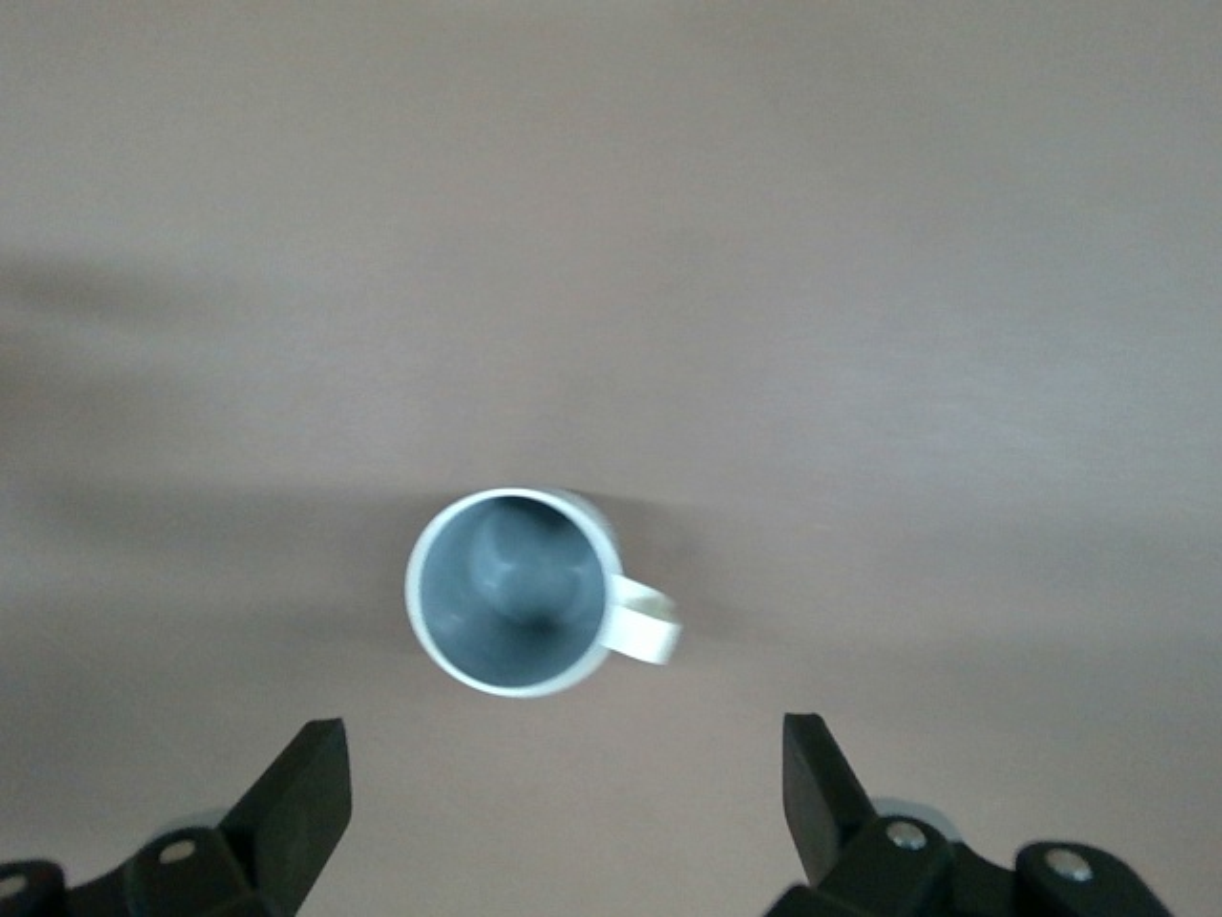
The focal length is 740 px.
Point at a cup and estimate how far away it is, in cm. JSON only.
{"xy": [520, 593], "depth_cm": 37.7}
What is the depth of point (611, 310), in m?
0.38
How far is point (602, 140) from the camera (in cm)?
38.1
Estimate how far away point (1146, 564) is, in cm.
38.0
